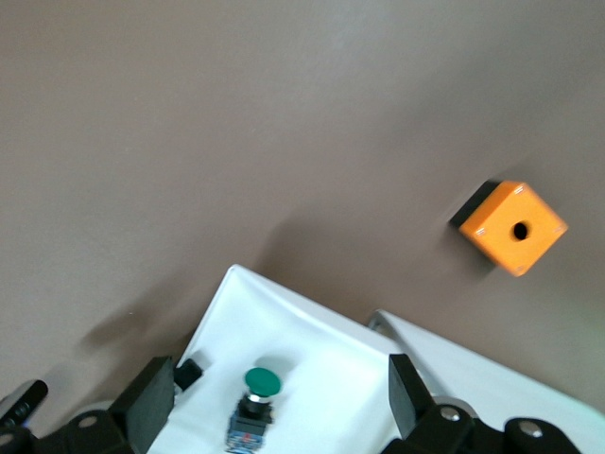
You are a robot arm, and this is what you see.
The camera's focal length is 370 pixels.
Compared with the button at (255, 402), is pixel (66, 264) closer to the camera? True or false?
False.
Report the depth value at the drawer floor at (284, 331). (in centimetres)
37.0
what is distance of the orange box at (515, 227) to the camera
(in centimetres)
39.6
